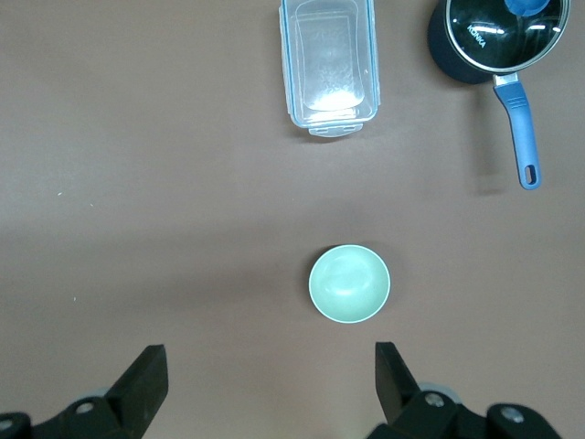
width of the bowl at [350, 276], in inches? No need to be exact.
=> 5 in.
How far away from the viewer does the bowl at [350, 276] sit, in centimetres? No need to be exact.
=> 64 cm.
